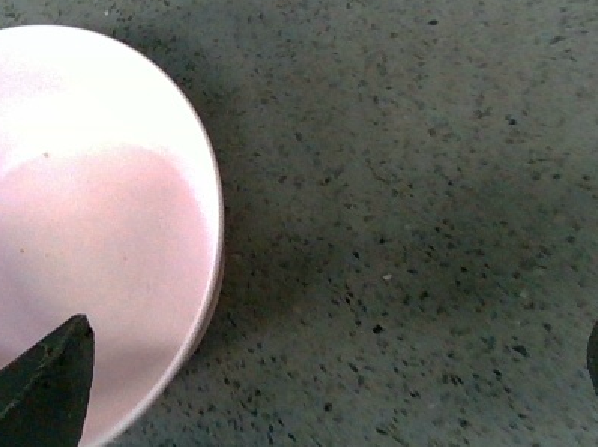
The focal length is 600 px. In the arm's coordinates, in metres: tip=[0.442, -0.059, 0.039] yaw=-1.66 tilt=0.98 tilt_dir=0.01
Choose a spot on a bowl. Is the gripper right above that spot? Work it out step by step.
Bowl: pixel (26, 183)
Spot straight below the gripper: (357, 393)
Error right in the picture ≈ -0.105 m
Error up in the picture ≈ 0.067 m
Picture right, in the arm's axes = (cos(yaw), sin(yaw)) = (cos(-1.66), sin(-1.66)) = (-0.089, -0.996)
Picture up, in the arm's axes = (-sin(yaw), cos(yaw)) = (0.996, -0.089)
Move = error right * picture right + error up * picture up = -0.105 * (-0.089, -0.996) + 0.067 * (0.996, -0.089) = (0.076, 0.099) m
New position = tip + move = (0.442, -0.059) + (0.076, 0.099) = (0.518, 0.040) m
Length of the move = sqrt(0.076^2 + 0.099^2) = 0.125 m
Lined up (within 0.02 m)? 0.125 >= 0.02, so no
